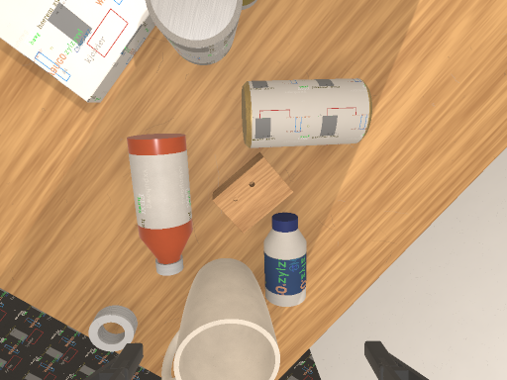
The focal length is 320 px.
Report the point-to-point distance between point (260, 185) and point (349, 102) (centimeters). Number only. 12
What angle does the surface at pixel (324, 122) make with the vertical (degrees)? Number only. 77
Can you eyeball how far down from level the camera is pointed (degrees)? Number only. 73
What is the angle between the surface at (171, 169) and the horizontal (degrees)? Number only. 33
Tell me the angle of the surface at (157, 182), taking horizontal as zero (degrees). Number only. 4
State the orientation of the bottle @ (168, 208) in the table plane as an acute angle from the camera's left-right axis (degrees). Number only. 89
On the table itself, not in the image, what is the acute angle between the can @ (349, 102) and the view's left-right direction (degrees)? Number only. 2
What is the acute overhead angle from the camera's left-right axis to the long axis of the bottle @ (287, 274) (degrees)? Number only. 88
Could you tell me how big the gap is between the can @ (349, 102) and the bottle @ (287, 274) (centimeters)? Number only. 8
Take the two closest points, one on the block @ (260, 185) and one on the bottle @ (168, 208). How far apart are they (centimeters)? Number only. 2
